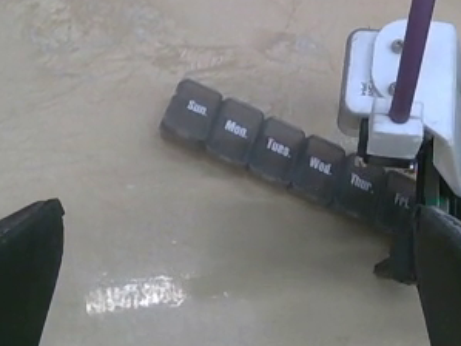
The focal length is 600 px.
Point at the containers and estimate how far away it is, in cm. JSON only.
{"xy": [259, 147], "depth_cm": 36.4}
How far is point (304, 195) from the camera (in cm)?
38.4
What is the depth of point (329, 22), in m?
0.453
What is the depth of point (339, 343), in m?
0.352
